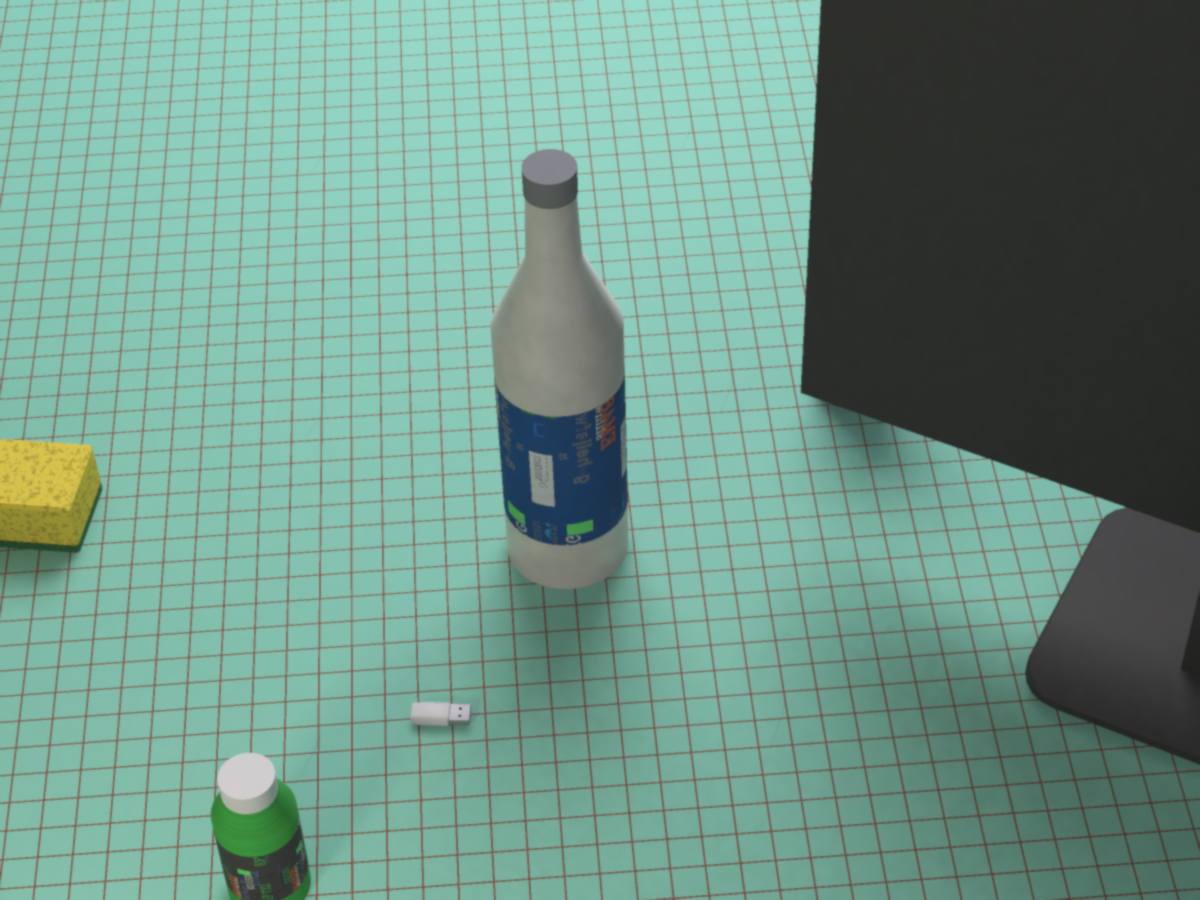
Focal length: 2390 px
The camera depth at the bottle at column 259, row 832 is 126 centimeters.
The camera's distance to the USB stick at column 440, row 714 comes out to 139 centimeters.
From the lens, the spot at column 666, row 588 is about 147 centimeters away.
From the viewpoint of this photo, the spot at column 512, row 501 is 144 centimeters away.
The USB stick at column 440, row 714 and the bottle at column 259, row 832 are 17 centimeters apart.
